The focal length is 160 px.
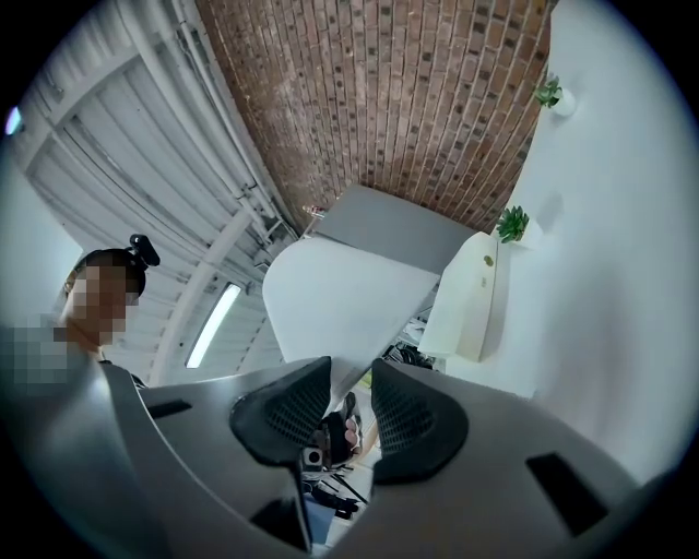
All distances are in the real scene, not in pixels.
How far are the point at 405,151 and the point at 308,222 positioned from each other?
5.349ft

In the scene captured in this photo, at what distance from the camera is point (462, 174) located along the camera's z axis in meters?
0.722

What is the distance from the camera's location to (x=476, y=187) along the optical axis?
0.734 meters

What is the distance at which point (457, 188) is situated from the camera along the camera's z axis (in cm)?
81.5

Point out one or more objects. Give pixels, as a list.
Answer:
- shade wall [340, 301]

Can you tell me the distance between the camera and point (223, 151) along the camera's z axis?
3.432ft

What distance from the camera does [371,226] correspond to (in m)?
0.946

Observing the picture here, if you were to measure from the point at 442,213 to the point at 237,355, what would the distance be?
161.04 inches

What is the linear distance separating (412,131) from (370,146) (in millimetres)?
280

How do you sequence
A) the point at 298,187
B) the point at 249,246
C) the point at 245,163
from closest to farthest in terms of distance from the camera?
1. the point at 245,163
2. the point at 298,187
3. the point at 249,246

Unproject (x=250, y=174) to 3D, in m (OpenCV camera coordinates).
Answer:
(-0.971, -1.007, 1.305)

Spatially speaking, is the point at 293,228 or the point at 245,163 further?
the point at 293,228

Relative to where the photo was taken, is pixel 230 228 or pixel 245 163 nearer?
pixel 245 163

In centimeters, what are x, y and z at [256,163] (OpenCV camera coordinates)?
(-96.5, -117.0, 135.1)

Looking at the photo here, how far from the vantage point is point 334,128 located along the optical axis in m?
0.826

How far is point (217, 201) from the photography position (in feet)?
4.823

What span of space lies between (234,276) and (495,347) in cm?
276.7

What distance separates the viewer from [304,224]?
2.294m
